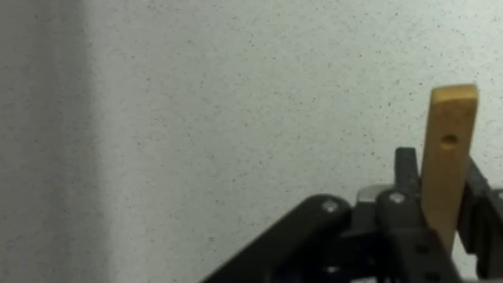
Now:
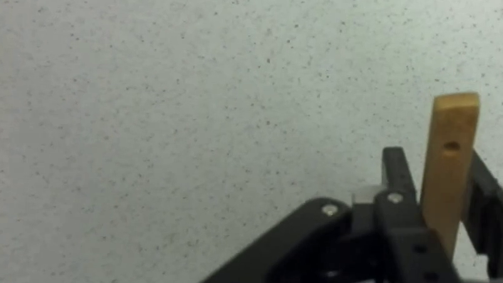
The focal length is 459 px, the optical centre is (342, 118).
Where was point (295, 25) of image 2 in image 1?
[420, 82]
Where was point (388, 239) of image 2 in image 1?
on the gripper
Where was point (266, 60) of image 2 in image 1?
[388, 102]
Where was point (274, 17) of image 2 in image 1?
[405, 70]
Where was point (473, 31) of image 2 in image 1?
out of view
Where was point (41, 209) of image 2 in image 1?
[181, 161]
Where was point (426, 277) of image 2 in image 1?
on the gripper
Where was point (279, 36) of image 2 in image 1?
[404, 86]
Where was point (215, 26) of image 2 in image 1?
[357, 64]
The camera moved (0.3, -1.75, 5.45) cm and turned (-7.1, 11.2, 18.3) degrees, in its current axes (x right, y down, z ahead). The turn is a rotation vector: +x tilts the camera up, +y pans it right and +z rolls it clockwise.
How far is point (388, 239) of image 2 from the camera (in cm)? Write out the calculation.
Match in image 1: it moves with the camera, so can't triangulate
Estimated depth ≈ 10.1 cm
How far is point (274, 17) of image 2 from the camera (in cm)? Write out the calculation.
Match in image 1: (405, 70)
Lens distortion: small
With the camera's turn undone = (405, 70) rotated by (7.1, -11.2, -18.3) degrees = (289, 9)
Disparity in x = 289 − 274 = 15 px
Pixels from centre = 289 − 342 = -53 px
Depth = (focal length × move right − pixels from centre × move ahead) ÷ disparity = (459 × 0.3 − (-53) × 5.45) ÷ 15 = (137.7 − (-288.85)) ÷ 15 = 426.55 ÷ 15 = 28.4 cm
